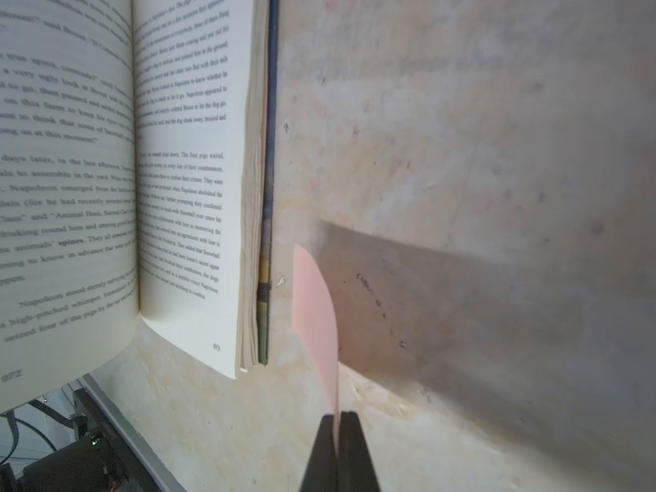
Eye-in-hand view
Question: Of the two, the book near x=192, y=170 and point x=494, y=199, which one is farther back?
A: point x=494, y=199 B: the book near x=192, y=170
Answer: B

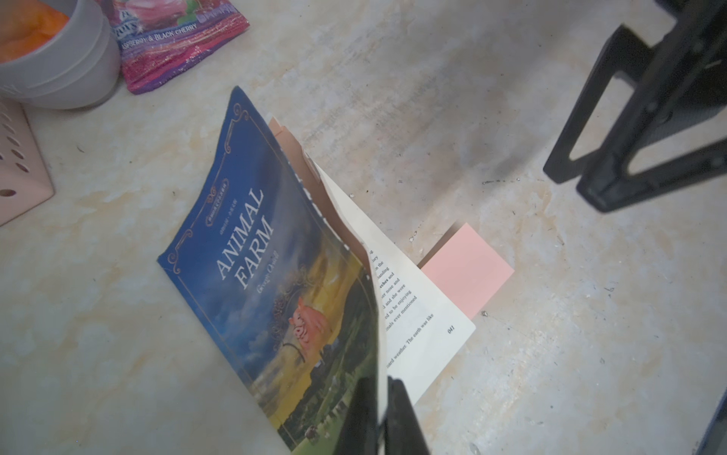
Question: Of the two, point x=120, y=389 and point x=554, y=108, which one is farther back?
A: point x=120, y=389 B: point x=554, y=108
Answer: B

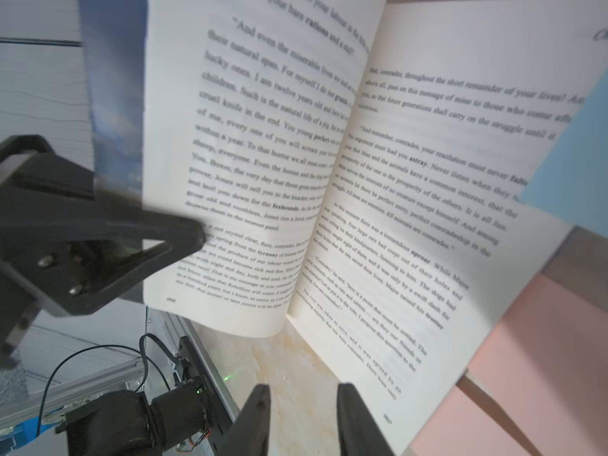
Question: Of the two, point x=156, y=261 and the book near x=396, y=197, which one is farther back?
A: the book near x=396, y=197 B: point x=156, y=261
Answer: A

